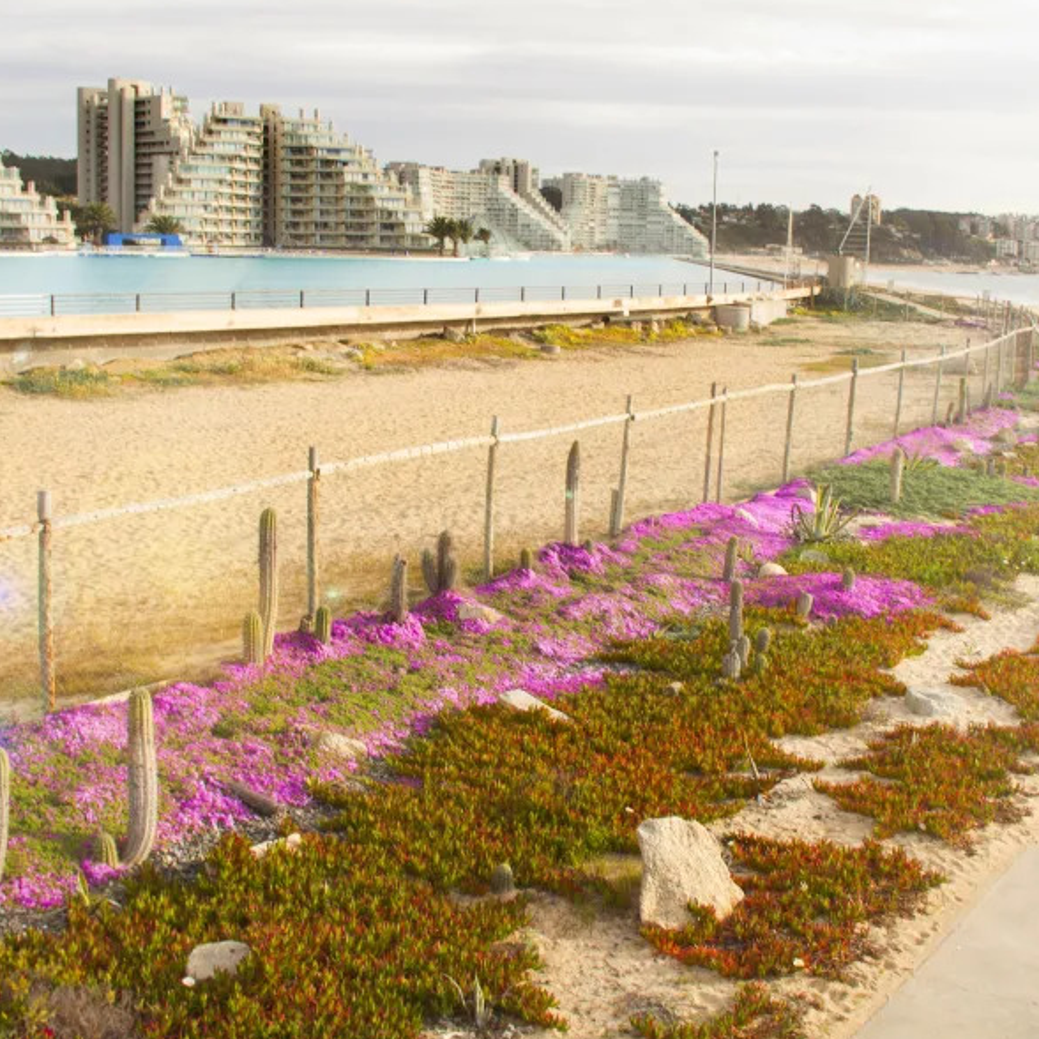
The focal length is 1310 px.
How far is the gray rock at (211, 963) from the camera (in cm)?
654.3
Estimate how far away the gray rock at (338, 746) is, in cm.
935.2
